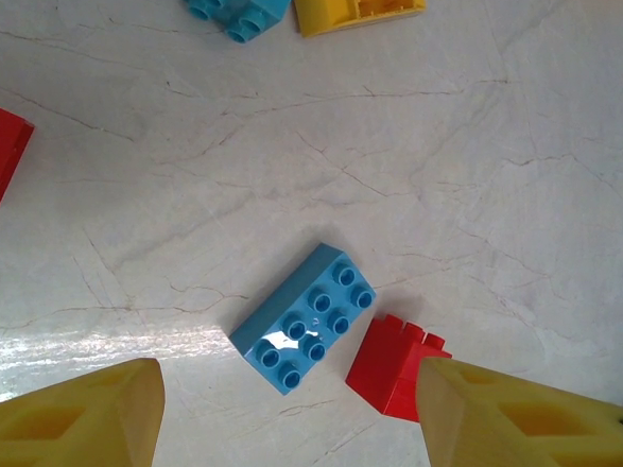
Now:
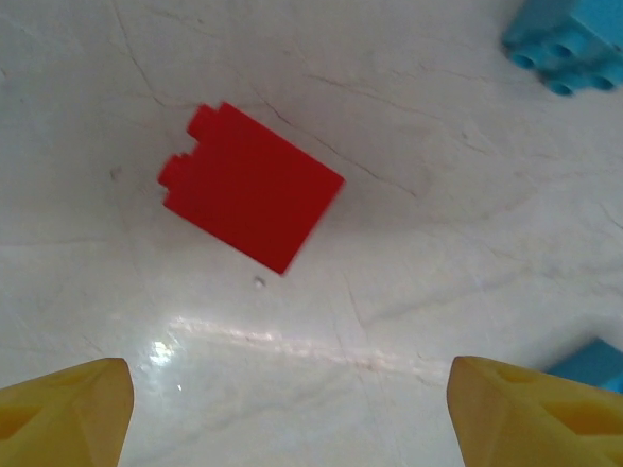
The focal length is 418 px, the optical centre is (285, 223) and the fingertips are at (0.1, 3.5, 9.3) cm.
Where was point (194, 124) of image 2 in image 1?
out of view
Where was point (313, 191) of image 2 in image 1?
out of view
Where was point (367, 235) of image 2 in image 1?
[95, 183]
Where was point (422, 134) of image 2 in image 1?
[127, 83]
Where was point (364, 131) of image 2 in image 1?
[66, 83]
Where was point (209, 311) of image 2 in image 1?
out of view
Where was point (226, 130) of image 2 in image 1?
out of view
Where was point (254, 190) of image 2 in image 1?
out of view
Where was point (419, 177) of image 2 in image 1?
[133, 123]
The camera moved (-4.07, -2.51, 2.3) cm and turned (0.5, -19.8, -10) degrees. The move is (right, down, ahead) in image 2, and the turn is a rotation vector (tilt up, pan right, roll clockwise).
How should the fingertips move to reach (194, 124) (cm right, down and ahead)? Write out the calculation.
Same point in image 1: out of view, so can't triangulate
Estimated depth ≈ 10.9 cm
Right of the camera = (x − centre x) × depth ÷ focal length = (194 − 285) × 10.9 ÷ 418 = -2.4 cm
Down from the camera = (y − centre y) × depth ÷ focal length = (124 − 223) × 10.9 ÷ 418 = -2.6 cm
Offset = (right, down, depth) − fingertips = (-2.4, -2.6, 10.9) − (0.1, 3.5, 9.3) = (-2.5, -6.1, 1.6) cm
Is that point where the fingertips would close? no
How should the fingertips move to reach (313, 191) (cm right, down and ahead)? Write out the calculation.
Same point in image 1: out of view, so can't triangulate
Estimated depth ≈ 11.1 cm
Right of the camera = (x − centre x) × depth ÷ focal length = (313 − 285) × 11.1 ÷ 418 = 0.7 cm
Down from the camera = (y − centre y) × depth ÷ focal length = (191 − 223) × 11.1 ÷ 418 = -0.8 cm
Offset = (right, down, depth) − fingertips = (0.7, -0.8, 11.1) − (0.1, 3.5, 9.3) = (0.6, -4.3, 1.8) cm
Is that point where the fingertips would close? no
